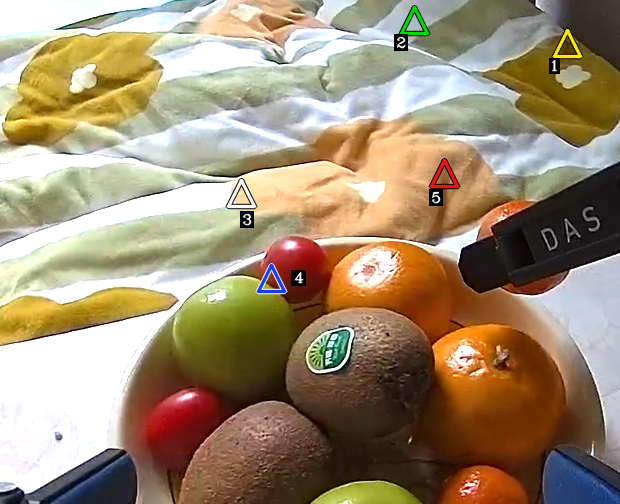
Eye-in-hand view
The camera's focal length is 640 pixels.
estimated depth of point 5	68.2 centimetres
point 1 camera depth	89.5 centimetres
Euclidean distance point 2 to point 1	24.9 centimetres
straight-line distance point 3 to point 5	22.1 centimetres
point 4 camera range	28.9 centimetres
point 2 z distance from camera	98.9 centimetres
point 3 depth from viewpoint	67.9 centimetres
